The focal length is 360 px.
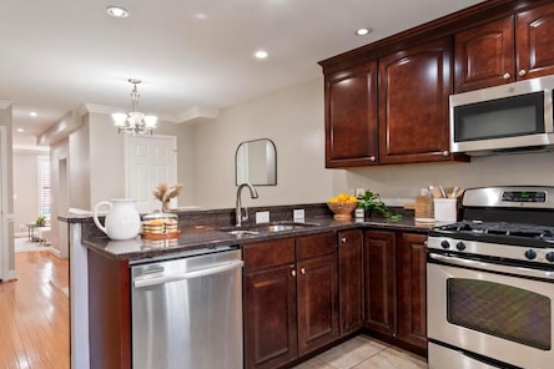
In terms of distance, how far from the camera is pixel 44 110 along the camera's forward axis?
222 inches

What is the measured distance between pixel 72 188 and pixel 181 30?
460cm

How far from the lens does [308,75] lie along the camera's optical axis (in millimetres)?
4002

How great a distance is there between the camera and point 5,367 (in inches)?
103

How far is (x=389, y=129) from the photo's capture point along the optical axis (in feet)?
9.73

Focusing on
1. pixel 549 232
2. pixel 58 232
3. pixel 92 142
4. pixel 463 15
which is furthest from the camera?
pixel 58 232

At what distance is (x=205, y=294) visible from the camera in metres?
1.95

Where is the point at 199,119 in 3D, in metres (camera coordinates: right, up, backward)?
(-1.25, 1.06, -5.87)

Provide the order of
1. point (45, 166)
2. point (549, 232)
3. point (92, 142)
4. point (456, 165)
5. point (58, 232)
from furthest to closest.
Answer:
point (45, 166) → point (58, 232) → point (92, 142) → point (456, 165) → point (549, 232)

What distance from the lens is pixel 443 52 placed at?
8.66ft

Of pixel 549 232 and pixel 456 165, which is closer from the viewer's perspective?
pixel 549 232

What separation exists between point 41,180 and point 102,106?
6807 millimetres

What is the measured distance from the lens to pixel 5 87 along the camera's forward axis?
4358 millimetres

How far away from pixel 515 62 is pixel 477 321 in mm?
1629

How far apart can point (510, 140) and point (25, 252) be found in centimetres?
849

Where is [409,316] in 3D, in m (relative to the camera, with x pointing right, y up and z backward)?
(0.94, -0.93, -2.55)

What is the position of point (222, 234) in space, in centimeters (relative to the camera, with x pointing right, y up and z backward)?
(-34, -32, -231)

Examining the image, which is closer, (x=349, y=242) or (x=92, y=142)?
(x=349, y=242)

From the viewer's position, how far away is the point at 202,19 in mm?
2607

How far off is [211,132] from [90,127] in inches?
69.8

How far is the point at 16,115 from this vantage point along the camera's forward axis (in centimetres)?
594

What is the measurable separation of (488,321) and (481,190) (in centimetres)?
99
